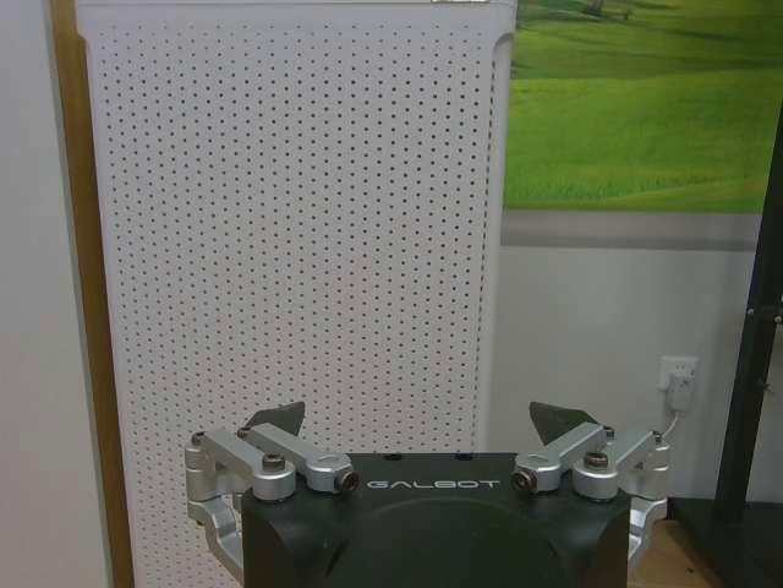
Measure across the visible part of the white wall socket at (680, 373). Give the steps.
Physical size ≈ 8.1 cm
Edges: (660, 373), (695, 373)
Size in pixels = 695 − 660 = 35 px
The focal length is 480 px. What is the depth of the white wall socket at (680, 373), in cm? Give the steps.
Distance from the camera = focal length × physical size / size in pixels = 480 × 8.1 / 35 = 111.1 cm
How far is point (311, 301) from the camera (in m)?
0.657
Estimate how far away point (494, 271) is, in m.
0.639
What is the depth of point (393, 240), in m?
0.632
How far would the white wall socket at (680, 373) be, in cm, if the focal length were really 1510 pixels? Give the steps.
Distance from the camera = focal length × physical size / size in pixels = 1510 × 8.1 / 35 = 349.5 cm
